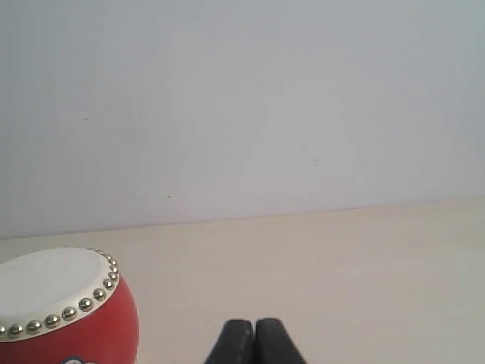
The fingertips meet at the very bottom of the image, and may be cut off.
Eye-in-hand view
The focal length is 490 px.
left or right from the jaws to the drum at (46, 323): left
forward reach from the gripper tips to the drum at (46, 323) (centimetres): 19.5
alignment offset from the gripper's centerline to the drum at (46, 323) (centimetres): left 13.9, down 11.3
